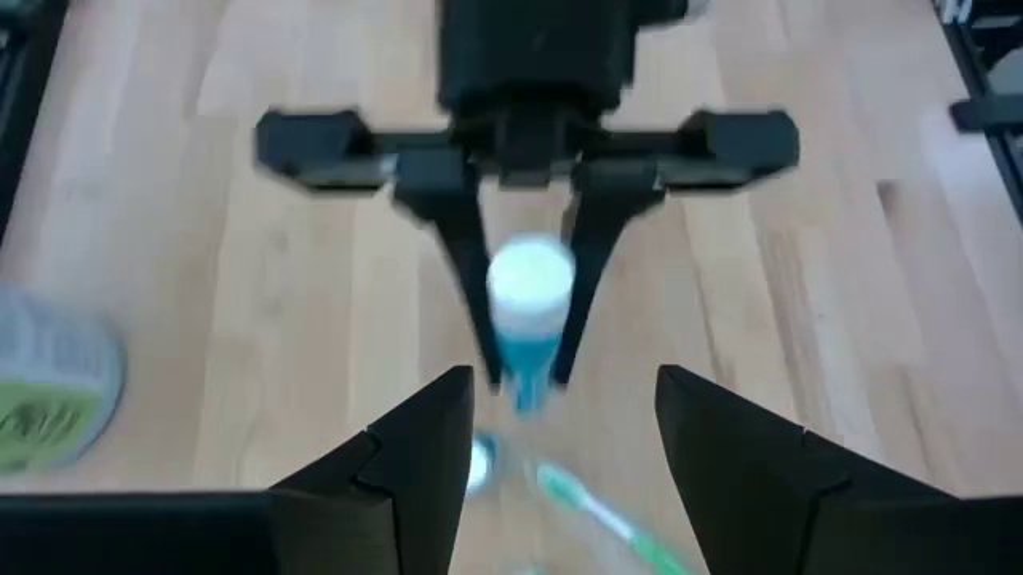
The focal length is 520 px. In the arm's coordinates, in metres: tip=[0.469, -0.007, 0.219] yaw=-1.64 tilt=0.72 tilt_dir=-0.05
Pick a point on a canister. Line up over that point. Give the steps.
Canister: pixel (48, 392)
Where the gripper would land: (538, 456)
Offset right in the image ~ -0.261 m
Offset up in the image ~ 0.028 m
Image right, in the arm's axes = (cos(yaw), sin(yaw)) = (cos(-1.64), sin(-1.64)) = (-0.069, -0.998)
Image up, in the arm's axes = (-sin(yaw), cos(yaw)) = (0.998, -0.069)
Move = offset right * image right + offset up * image up = -0.261 * (-0.069, -0.998) + 0.028 * (0.998, -0.069) = (0.046, 0.259) m
New position = tip + move = (0.469, -0.007) + (0.046, 0.259) = (0.515, 0.252) m
Length of the move = sqrt(0.046**2 + 0.259**2) = 0.263 m
Already lined up (within 0.02 m)? 0.263 >= 0.02, so no
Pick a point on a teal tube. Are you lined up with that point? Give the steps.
Teal tube: pixel (525, 320)
Where the gripper would land: (538, 456)
Offset right in the image ~ -0.007 m
Offset up in the image ~ 0.021 m
Image right, in the arm's axes = (cos(yaw), sin(yaw)) = (cos(-1.64), sin(-1.64)) = (-0.069, -0.998)
Image up, in the arm's axes = (-sin(yaw), cos(yaw)) = (0.998, -0.069)
Move = offset right * image right + offset up * image up = -0.007 * (-0.069, -0.998) + 0.021 * (0.998, -0.069) = (0.021, 0.006) m
New position = tip + move = (0.469, -0.007) + (0.021, 0.006) = (0.490, -0.001) m
Length of the move = sqrt(0.021**2 + 0.006**2) = 0.022 m
Lined up (within 0.02 m)? 0.022 >= 0.02, so no
